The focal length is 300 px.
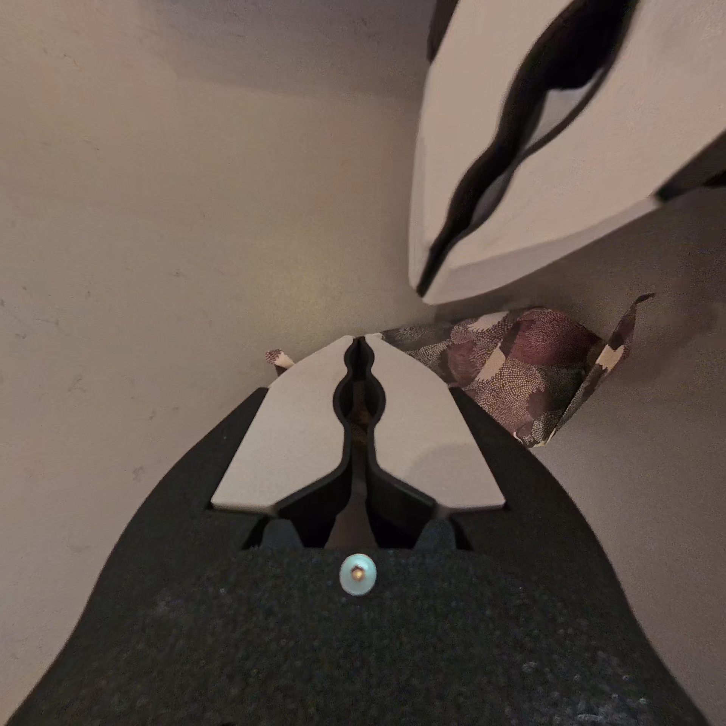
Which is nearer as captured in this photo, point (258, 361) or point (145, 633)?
point (145, 633)

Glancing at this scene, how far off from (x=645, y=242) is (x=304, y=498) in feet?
0.591

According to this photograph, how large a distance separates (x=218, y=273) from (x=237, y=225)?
0.088ft

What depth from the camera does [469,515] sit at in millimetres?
62

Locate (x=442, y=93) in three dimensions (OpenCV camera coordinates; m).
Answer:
(0.019, -0.065, 0.073)

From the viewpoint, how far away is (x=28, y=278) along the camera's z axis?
0.163m

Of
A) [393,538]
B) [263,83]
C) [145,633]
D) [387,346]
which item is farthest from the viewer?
[263,83]

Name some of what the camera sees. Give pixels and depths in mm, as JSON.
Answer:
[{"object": "pale table", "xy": [157, 236], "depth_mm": 160}, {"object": "paper", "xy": [530, 373], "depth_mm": 139}]

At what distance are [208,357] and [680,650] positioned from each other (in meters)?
0.240

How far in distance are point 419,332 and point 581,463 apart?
91 millimetres

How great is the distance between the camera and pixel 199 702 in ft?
0.123

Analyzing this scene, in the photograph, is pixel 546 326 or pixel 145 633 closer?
pixel 145 633

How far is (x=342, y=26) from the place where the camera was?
0.161m

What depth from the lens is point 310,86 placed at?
0.159 meters

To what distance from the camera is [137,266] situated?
0.522 feet

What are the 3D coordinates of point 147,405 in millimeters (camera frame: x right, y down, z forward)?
(-108, 21, 153)

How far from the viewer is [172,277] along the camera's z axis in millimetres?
157

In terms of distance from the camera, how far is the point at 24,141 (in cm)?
17.0
